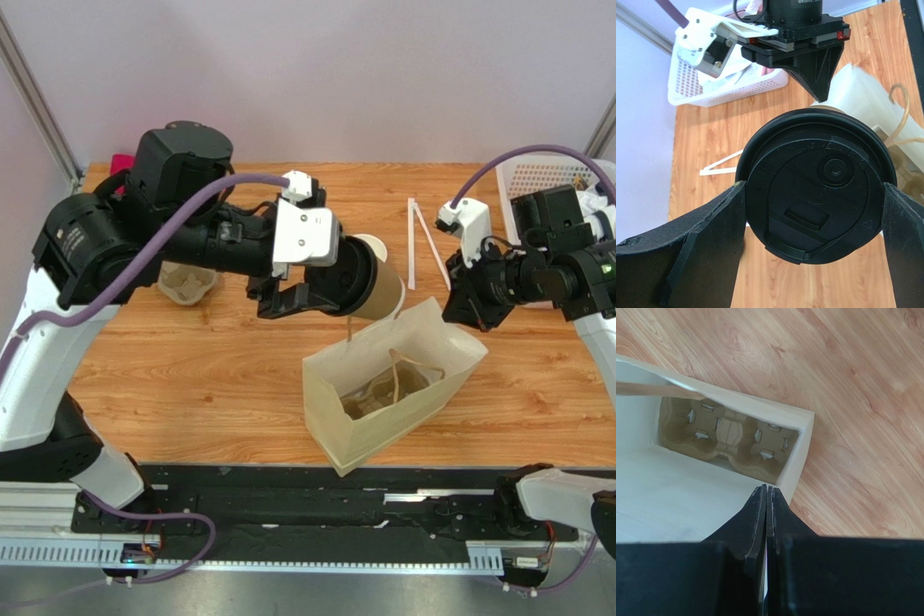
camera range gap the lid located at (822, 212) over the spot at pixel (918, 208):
0.042 metres.
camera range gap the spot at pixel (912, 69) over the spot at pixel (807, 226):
0.438 metres.
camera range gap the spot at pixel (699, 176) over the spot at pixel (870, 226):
0.678 metres.
